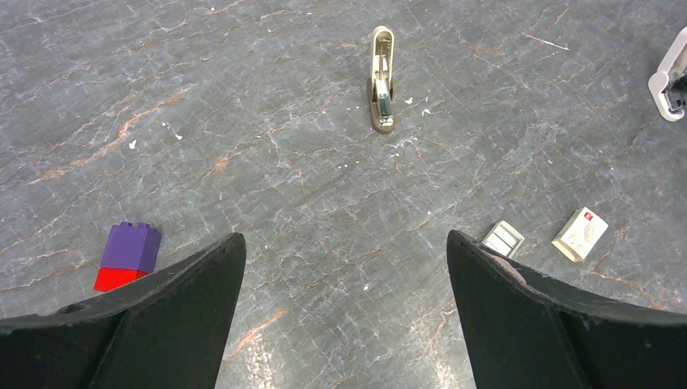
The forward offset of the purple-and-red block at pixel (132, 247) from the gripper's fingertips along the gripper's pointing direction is 3.1 inches.
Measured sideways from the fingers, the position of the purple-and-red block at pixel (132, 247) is 7.4 inches to the left.
